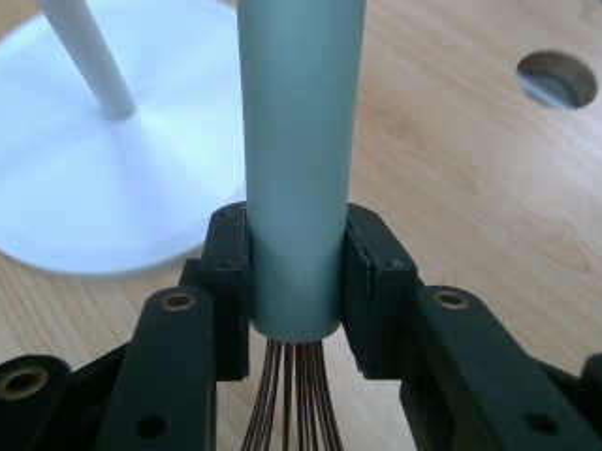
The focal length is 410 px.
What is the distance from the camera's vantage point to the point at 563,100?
0.270 meters

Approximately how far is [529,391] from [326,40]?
0.062m

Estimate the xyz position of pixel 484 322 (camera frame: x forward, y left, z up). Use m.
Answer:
(0.068, -0.029, -0.016)

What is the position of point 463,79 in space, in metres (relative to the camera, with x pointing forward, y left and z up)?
(0.271, -0.104, 0.094)

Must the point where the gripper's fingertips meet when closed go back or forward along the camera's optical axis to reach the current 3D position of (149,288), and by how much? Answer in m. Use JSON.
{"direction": "forward", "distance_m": 0.095}

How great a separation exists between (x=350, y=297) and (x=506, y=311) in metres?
0.156

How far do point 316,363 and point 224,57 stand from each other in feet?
0.712

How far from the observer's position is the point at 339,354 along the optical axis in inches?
7.87

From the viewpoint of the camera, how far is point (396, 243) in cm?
8.5

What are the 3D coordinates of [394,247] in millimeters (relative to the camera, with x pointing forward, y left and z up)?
(84, -18, -4)

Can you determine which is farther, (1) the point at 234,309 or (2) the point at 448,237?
(2) the point at 448,237

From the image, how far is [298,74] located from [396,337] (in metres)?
0.053

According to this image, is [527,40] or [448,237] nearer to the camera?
[448,237]

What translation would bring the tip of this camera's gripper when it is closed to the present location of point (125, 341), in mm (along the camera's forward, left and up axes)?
(84, 87, -51)

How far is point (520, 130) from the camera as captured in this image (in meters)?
0.257

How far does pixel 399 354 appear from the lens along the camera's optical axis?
0.081 metres

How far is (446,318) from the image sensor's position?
0.069 m

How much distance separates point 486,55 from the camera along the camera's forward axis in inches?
11.02

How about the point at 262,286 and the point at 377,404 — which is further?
the point at 377,404

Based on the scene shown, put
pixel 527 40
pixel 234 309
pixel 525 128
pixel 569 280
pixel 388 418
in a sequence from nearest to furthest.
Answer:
pixel 234 309, pixel 388 418, pixel 569 280, pixel 525 128, pixel 527 40

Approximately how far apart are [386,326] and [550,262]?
184mm

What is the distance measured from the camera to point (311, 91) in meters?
0.075

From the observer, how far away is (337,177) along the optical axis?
84mm

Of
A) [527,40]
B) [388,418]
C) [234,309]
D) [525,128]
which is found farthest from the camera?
[527,40]

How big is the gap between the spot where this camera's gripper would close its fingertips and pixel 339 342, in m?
0.104

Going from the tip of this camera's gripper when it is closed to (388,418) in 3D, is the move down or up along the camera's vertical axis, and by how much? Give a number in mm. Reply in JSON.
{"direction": "down", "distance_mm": 82}

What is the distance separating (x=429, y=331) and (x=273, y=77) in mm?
51
